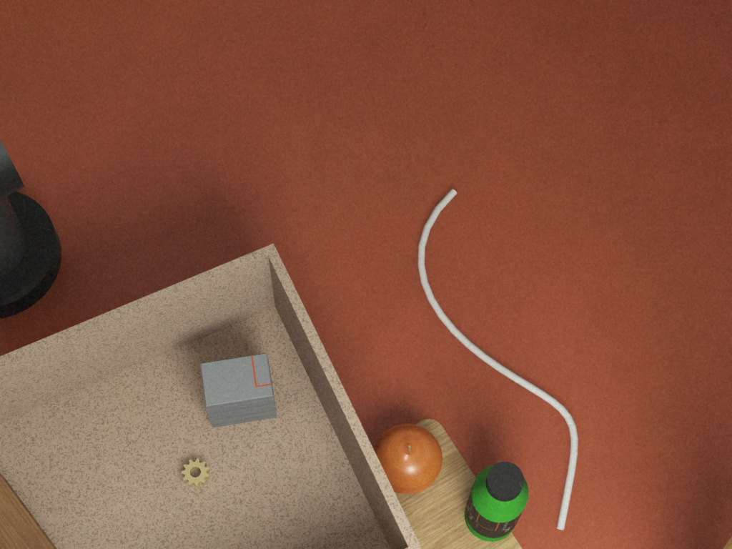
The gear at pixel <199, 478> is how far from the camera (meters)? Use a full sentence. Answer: Seen from the camera, the gear at pixel <199, 478> lies at a depth of 1.154 m.
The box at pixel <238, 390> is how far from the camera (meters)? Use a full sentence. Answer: Looking through the camera, the box at pixel <238, 390> is about 1.131 m away.
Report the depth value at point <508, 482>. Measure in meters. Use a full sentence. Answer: The range from the camera to point <508, 482> is 1.041 m.
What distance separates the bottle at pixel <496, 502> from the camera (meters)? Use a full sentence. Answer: The bottle at pixel <496, 502> has a depth from the camera of 1.054 m.
